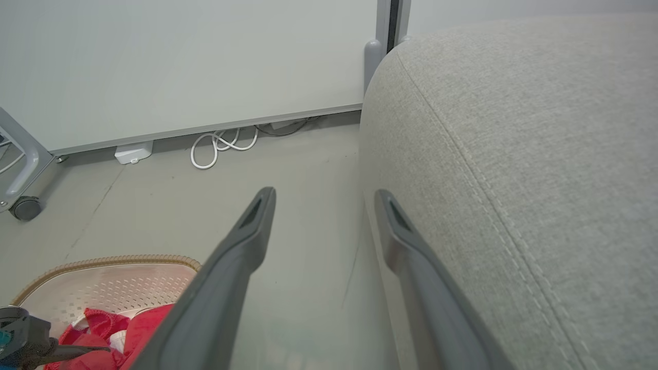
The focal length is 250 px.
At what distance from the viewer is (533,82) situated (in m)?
0.184

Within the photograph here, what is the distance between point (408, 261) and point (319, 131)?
2.298ft

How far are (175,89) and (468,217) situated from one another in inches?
26.83

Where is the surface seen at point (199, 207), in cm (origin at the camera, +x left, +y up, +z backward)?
(30.1, -5.7, -59.3)

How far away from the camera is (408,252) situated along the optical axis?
0.073 metres

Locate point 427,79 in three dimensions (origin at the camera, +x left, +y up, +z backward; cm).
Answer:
(-9.8, 10.1, -23.9)

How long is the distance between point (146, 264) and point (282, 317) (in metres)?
0.226

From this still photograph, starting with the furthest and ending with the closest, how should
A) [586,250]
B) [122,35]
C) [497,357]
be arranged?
[122,35] > [586,250] > [497,357]

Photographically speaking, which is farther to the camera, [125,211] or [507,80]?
[125,211]

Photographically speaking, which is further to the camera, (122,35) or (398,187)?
(122,35)

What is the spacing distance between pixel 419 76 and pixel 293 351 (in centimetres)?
42.2

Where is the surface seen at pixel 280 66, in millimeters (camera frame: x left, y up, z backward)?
(107, 278, -586)

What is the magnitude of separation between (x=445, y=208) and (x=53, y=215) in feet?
2.979

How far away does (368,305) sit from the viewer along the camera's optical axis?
41.9 centimetres

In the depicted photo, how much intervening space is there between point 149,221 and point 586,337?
28.03 inches

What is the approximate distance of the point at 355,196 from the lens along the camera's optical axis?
1.891ft

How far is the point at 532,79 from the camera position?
0.186 m

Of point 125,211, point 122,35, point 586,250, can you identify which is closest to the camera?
point 586,250

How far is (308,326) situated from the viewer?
408mm

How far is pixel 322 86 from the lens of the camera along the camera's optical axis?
63.7 centimetres

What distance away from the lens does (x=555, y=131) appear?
0.490ft

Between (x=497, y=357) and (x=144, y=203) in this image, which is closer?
(x=497, y=357)

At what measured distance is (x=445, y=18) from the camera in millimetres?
546
